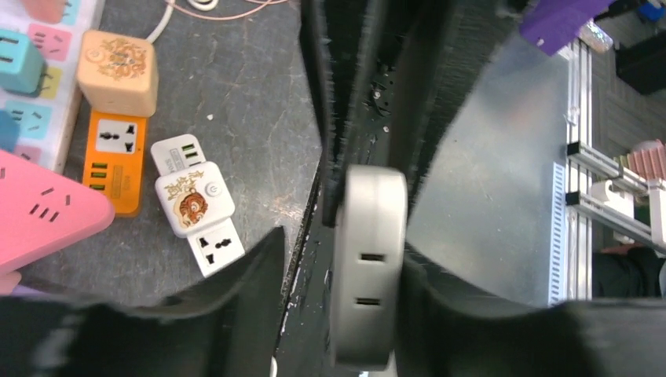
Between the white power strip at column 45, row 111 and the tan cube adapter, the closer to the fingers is the tan cube adapter.
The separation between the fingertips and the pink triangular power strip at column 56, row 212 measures 22.1 centimetres.
